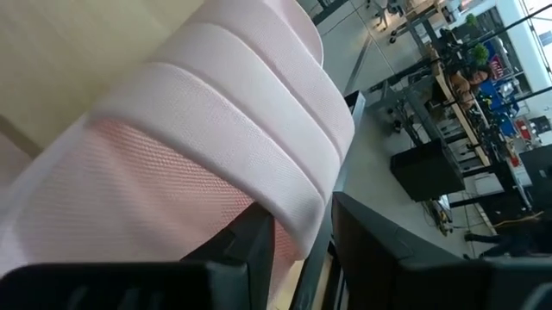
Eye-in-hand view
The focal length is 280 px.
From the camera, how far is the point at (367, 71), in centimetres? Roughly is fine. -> 347 cm.
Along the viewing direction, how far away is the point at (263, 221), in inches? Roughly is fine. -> 3 in.
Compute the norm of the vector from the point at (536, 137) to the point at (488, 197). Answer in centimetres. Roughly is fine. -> 95 cm.
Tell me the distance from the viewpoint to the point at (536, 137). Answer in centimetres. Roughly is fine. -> 336 cm.
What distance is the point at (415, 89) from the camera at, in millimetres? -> 2993 mm.
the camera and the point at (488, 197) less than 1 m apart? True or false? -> False.
